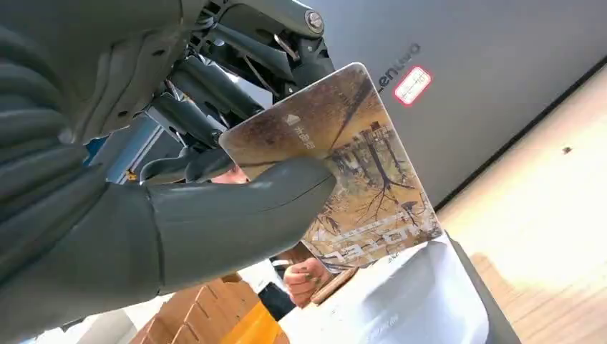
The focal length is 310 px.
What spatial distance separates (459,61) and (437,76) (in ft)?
0.08

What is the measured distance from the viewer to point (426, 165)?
0.34 meters

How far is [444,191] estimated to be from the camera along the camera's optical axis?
33.8 centimetres

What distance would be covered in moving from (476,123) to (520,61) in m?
0.07

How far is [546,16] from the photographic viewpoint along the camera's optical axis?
29.6 centimetres

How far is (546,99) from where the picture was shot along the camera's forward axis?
1.014 feet

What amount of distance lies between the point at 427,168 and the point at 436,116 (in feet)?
0.18

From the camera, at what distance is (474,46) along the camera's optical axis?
0.31 metres

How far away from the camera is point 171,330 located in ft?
1.21

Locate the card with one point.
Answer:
(358, 173)

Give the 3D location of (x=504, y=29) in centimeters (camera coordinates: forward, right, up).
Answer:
(30.3, 19.2, 14.7)

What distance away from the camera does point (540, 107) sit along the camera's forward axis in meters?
0.31

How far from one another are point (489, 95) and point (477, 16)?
79mm

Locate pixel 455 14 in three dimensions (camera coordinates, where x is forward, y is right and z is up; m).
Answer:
(0.309, 0.146, 0.165)

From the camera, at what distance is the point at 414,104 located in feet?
1.08
